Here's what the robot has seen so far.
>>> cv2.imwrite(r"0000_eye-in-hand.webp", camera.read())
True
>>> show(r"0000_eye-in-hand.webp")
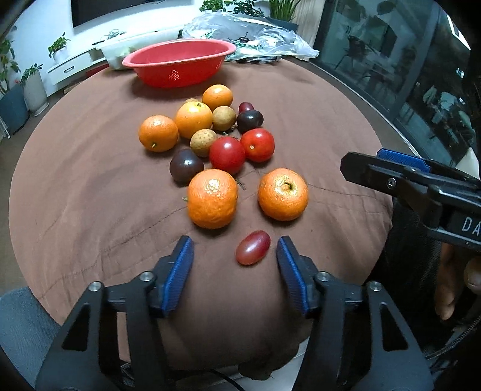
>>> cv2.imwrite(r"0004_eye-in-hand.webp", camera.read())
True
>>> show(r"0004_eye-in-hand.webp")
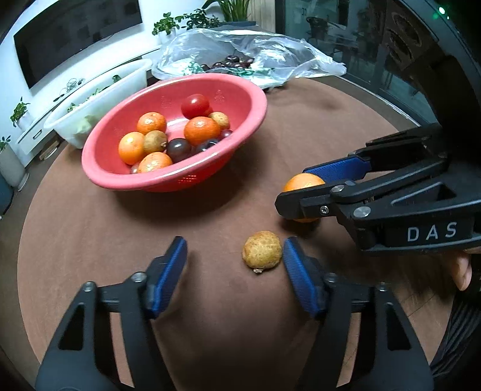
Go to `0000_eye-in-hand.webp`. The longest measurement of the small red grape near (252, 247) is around 1.1 inches.
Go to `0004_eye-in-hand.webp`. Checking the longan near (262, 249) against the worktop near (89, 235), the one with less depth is the longan.
